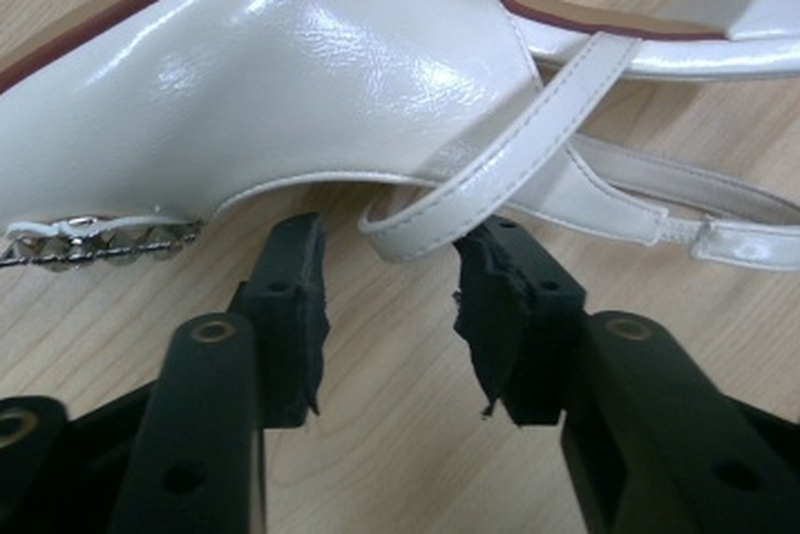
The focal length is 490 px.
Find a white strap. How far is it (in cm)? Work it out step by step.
Location: (512, 141)
Opposite edges: (379, 251), (634, 54)
Size in the image = sqrt((634 - 379)^2 + (251 - 54)^2) = 322 px
Physical size: about 6.1 cm
Depth = focal length * physical size / size in the image = 490 * 6.1 / 322 = 9.3 cm
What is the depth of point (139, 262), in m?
0.15
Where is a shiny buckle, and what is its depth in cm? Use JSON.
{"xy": [94, 240], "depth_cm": 9.6}
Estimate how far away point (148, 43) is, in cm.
8.1
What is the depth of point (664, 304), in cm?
15.7
